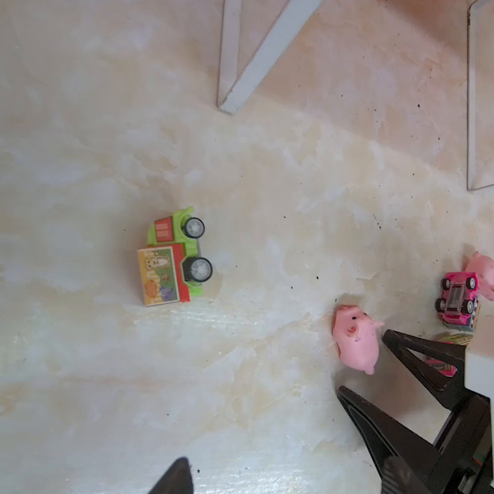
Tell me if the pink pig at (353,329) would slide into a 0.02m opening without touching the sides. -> no
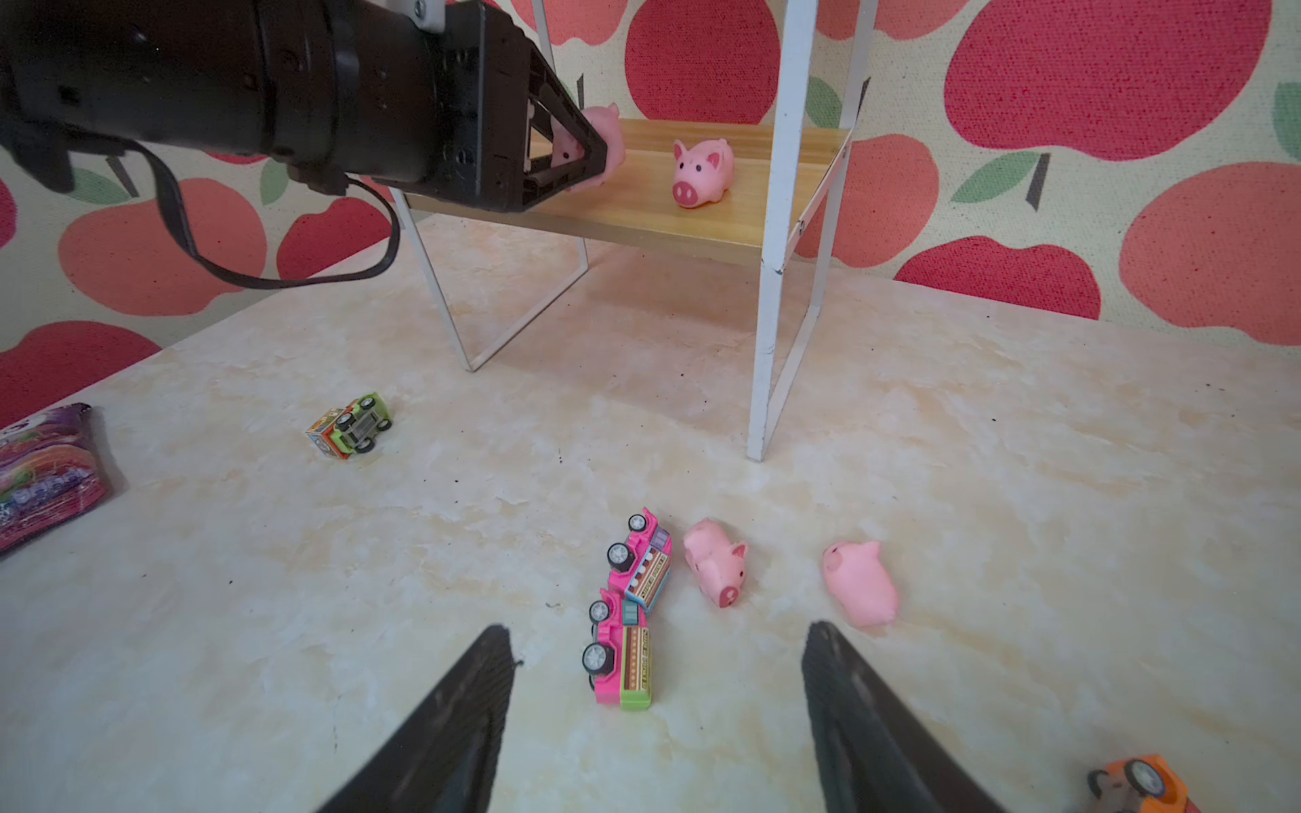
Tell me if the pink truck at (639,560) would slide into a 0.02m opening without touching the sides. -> no
